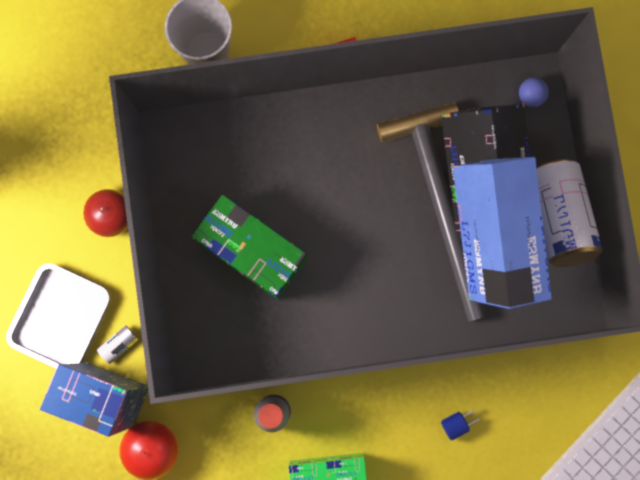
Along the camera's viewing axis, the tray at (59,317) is 1.38 m out.
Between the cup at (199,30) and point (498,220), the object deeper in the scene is the cup at (199,30).
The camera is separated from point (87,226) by 1.36 m.
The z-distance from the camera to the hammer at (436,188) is 1.37 m.
